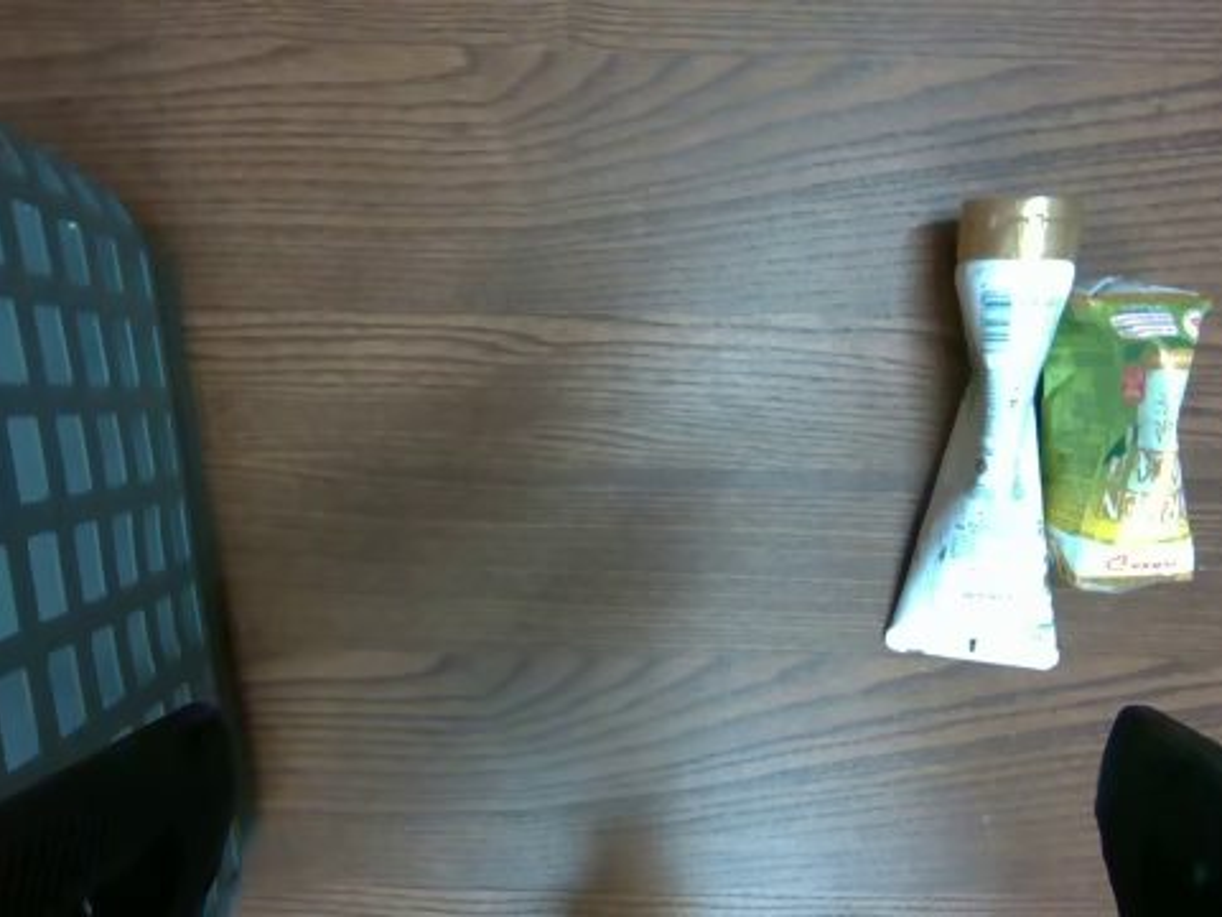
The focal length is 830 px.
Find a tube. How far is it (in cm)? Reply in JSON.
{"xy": [973, 599], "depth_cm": 37.6}
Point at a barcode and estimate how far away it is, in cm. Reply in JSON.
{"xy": [996, 301], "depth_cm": 33.9}
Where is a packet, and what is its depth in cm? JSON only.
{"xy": [1126, 332], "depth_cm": 33.4}
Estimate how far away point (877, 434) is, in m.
0.40
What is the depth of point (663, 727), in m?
0.41
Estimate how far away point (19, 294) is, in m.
0.26
